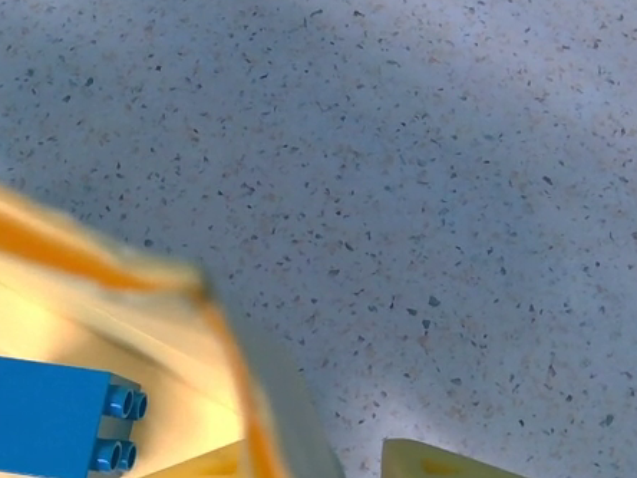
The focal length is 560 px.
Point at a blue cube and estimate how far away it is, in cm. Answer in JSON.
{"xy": [45, 419], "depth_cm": 16.3}
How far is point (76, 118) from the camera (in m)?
0.233
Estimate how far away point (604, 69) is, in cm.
24.1
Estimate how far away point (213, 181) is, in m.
0.224
